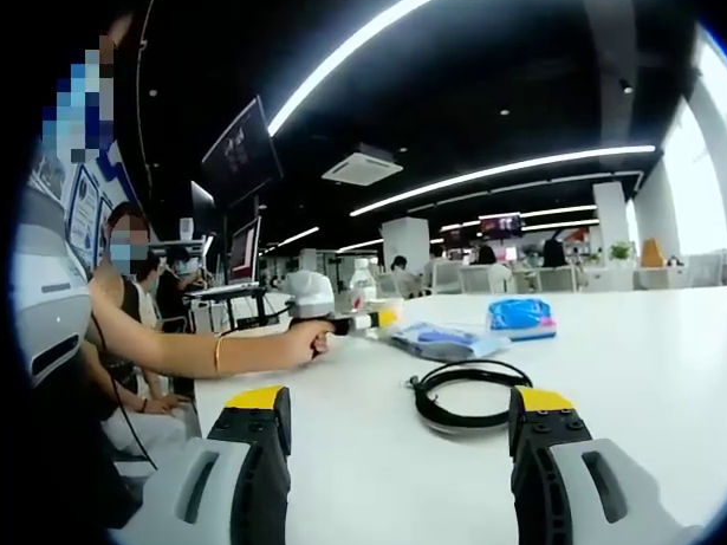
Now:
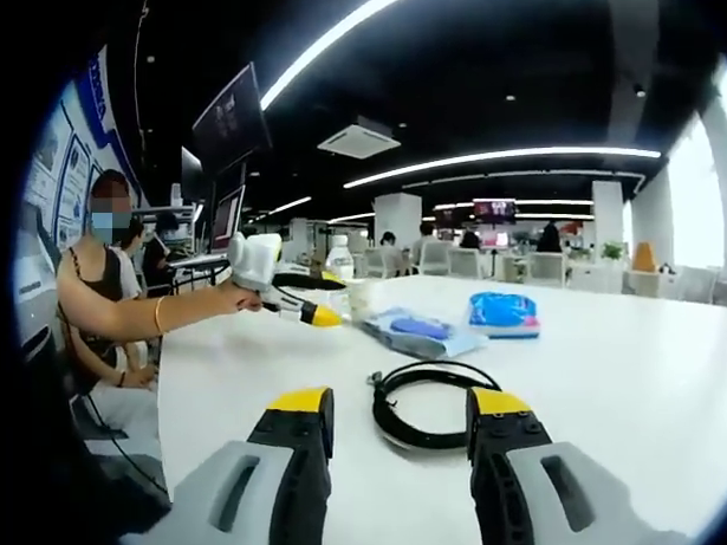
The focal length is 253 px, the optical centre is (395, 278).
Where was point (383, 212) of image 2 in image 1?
[391, 237]
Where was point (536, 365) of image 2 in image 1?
[556, 358]
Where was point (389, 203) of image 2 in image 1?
[396, 228]
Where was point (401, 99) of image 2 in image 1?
[399, 124]
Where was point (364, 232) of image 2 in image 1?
[374, 259]
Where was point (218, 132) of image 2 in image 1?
[228, 166]
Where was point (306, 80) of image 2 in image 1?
[306, 112]
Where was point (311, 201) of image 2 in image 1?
[319, 231]
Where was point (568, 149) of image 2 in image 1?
[565, 156]
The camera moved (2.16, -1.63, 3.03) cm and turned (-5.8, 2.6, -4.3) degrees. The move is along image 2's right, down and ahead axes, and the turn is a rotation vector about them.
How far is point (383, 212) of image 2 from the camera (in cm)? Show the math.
In image 1: (391, 237)
Lens distortion: small
With the camera's turn undone = (391, 237) rotated by (5.8, -2.6, 4.3) degrees = (383, 209)
Parallax in y = 209 - 212 = -3 px, too small to triangulate
Depth by eye ~ 538.2 cm
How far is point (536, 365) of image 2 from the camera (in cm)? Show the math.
In image 1: (556, 358)
Lens distortion: too large to triangulate
Depth by eye ~ 28.9 cm
